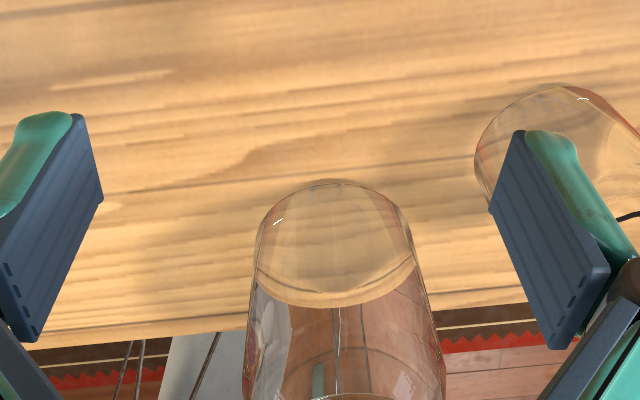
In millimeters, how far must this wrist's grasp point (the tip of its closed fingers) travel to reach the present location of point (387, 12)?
187

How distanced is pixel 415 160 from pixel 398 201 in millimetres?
32

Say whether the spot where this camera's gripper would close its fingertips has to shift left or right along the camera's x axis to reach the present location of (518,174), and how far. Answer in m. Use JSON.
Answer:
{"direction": "right", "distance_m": 0.049}

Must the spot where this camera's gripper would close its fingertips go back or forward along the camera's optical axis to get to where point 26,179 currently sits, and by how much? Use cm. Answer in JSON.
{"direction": "back", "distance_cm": 3.0}

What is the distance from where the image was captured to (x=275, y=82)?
1.037ft

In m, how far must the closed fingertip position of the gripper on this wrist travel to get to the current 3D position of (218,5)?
0.186

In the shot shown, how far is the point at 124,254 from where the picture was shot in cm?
38.5

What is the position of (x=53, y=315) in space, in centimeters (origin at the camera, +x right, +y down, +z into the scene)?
(-19.6, 8.5, 41.6)

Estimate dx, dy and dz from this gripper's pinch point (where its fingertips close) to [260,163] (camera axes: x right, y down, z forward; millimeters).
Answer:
(-32, -13, 210)

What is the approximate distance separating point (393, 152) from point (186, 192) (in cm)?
13.2

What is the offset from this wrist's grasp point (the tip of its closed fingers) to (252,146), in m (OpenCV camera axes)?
(-0.036, -0.023, 0.203)

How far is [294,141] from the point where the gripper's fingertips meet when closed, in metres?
0.204

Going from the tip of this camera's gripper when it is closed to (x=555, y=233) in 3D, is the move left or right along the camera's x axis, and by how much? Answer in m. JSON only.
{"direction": "right", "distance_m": 0.050}

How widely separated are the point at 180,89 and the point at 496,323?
4.834 ft

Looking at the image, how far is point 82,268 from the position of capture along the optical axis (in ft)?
1.282

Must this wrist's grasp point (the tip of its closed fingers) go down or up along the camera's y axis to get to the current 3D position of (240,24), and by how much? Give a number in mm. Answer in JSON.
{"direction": "up", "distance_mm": 83}

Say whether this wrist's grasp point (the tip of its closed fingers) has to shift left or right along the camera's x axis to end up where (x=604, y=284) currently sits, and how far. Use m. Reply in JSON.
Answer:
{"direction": "right", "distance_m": 0.058}

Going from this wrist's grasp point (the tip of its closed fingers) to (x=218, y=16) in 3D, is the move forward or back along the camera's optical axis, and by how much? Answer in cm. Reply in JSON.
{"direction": "forward", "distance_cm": 15.8}

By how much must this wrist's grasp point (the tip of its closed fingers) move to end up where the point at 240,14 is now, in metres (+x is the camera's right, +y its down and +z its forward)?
(-0.037, -0.087, 0.158)

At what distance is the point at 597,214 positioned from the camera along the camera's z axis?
0.108 meters
